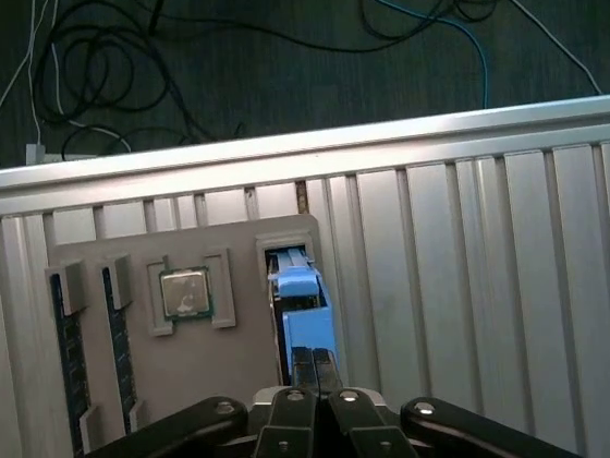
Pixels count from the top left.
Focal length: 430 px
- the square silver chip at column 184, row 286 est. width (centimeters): 3.3
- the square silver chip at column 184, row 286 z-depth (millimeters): 317
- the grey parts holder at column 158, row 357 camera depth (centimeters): 33.1
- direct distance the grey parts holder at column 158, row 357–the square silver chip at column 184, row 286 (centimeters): 6.4
